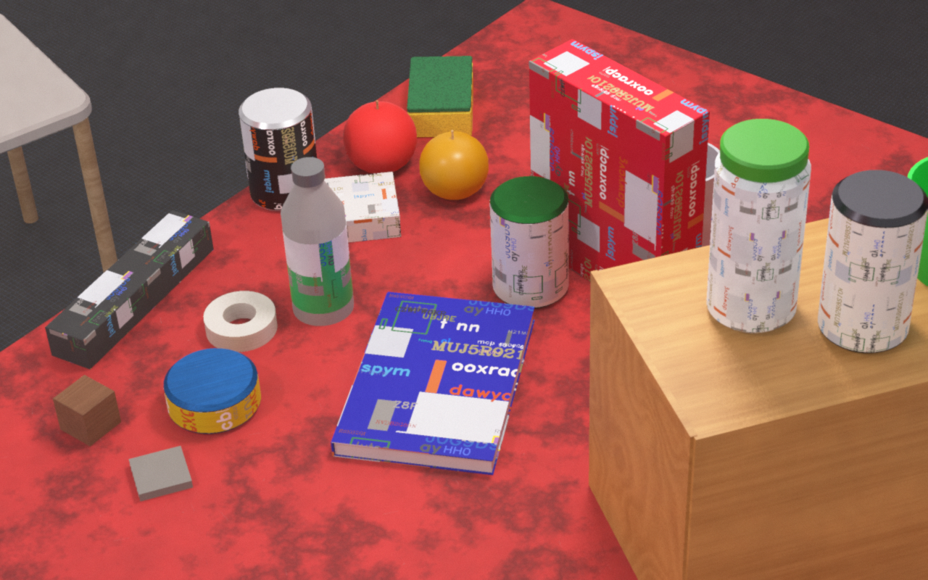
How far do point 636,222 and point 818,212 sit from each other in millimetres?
269

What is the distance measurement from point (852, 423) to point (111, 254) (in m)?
2.06

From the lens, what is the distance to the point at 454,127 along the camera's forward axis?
1928 mm

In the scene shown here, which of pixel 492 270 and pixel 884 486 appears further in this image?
pixel 492 270

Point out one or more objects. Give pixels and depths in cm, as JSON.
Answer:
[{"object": "book", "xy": [436, 383], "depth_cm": 159.9}, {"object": "box", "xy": [368, 206], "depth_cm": 179.6}]

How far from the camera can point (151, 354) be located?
5.490 ft

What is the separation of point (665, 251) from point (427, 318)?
233mm

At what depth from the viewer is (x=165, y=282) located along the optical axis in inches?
68.20

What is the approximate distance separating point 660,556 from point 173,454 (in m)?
0.46

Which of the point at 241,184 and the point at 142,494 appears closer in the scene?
the point at 142,494

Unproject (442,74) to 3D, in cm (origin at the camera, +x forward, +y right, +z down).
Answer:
(196.5, -2.4, -24.0)

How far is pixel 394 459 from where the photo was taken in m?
1.55

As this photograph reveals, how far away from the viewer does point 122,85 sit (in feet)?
12.56

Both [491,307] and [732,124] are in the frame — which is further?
[732,124]

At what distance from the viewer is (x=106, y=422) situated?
62.34 inches

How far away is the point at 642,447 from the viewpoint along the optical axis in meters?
1.34

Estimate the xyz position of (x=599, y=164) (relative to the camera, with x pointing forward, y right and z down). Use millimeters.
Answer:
(1634, 126, -115)

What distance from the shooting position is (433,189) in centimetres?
182.3
